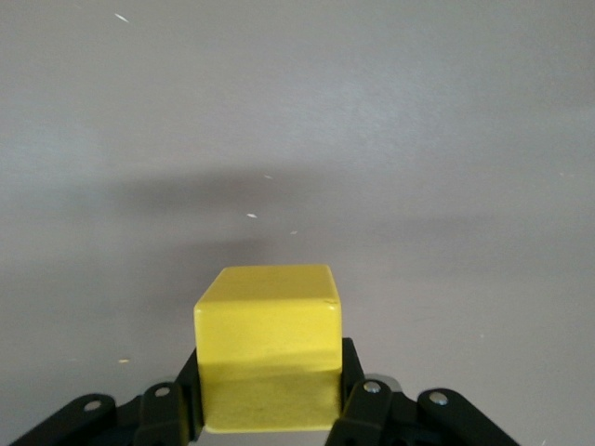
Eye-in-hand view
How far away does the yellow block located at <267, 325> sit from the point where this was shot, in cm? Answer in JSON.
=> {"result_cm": 12.0}
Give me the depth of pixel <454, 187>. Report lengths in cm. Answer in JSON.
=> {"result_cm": 28.5}
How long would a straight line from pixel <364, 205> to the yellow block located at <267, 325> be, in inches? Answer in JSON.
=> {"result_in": 7.3}
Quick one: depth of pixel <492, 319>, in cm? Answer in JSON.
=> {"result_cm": 30.7}
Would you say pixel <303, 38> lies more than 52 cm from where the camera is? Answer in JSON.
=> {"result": false}
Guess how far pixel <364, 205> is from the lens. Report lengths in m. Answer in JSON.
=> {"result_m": 0.287}
